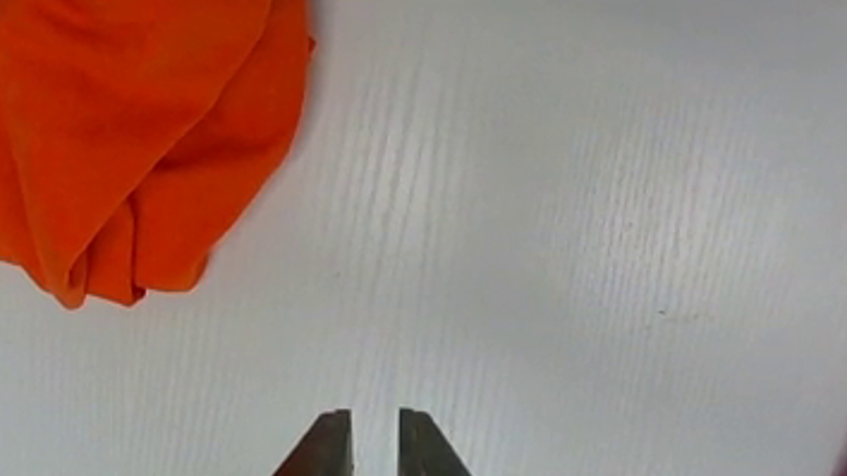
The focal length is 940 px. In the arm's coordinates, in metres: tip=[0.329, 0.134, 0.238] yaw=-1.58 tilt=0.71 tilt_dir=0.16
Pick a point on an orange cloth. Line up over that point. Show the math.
Orange cloth: pixel (80, 92)
Where the gripper would land: (455, 258)
Gap right in the picture: about -0.119 m
Gap up in the picture: about 0.062 m
Picture right, in the arm's axes = (cos(yaw), sin(yaw)) = (cos(-1.58), sin(-1.58)) = (-0.009, -1.000)
Picture up, in the arm's axes = (-sin(yaw), cos(yaw)) = (1.000, -0.009)
Move = gap right * picture right + gap up * picture up = -0.119 * (-0.009, -1.000) + 0.062 * (1.000, -0.009) = (0.063, 0.118) m
Goal = tip + move = (0.329, 0.134) + (0.063, 0.118) = (0.392, 0.252) m
Length of the move = sqrt(0.063^2 + 0.118^2) = 0.134 m
Lined up to begin with (within 0.02 m)? 0.134 >= 0.02, so no
